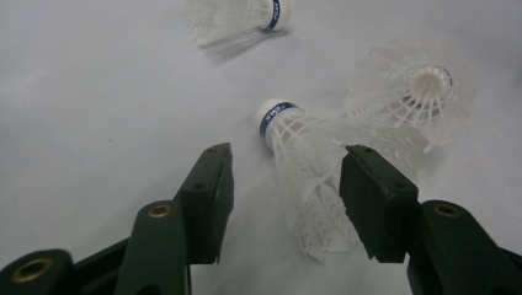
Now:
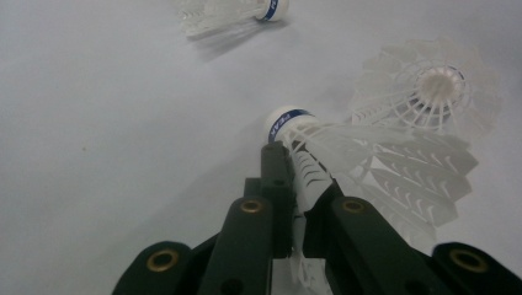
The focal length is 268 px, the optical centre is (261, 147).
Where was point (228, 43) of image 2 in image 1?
[235, 50]
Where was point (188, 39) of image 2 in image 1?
[199, 48]
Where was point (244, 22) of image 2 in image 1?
[249, 32]
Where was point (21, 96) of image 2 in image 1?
[56, 97]
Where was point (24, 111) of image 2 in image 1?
[59, 109]
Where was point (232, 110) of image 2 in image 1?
[238, 107]
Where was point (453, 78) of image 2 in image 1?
[440, 75]
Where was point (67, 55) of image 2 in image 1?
[94, 63]
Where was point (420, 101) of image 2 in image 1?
[412, 98]
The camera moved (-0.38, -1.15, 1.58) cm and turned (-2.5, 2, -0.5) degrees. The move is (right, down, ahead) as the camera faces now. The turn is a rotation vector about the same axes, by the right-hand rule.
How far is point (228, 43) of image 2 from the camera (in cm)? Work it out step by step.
In image 1: (235, 50)
Lens distortion: small
Corrected for the turn = (235, 50) rotated by (2.5, -2, 0.5) degrees = (226, 36)
Disparity in y = 36 - 43 = -7 px, too small to triangulate
Depth ≈ 18.9 cm
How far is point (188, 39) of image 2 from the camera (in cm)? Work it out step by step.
In image 1: (199, 48)
Lens distortion: small
Corrected for the turn = (199, 48) rotated by (2.5, -2, 0.5) degrees = (189, 33)
Disparity in y = 33 - 39 = -6 px, too small to triangulate
Depth ≈ 18.5 cm
